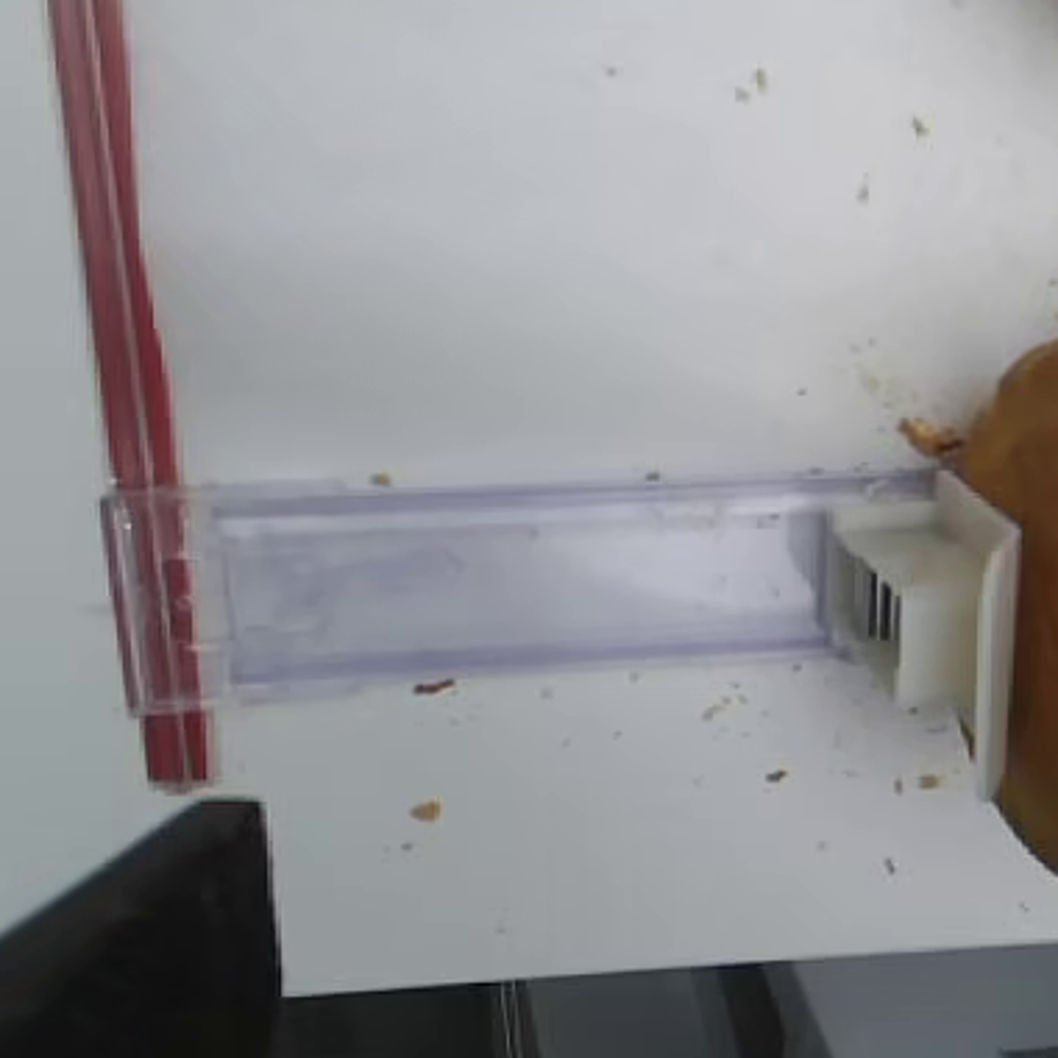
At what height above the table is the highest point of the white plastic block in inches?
2.5in
